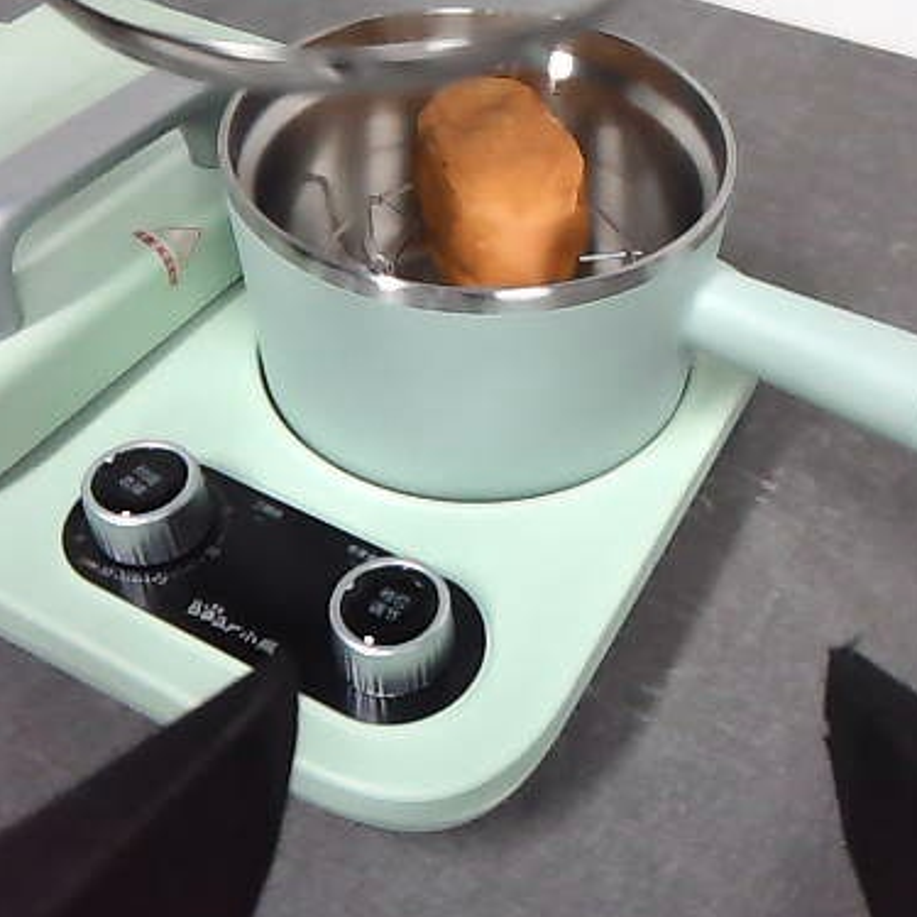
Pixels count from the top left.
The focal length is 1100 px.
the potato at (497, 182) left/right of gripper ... left
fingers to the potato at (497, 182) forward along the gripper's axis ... 23 centimetres
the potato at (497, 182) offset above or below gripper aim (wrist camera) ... 2 centimetres up
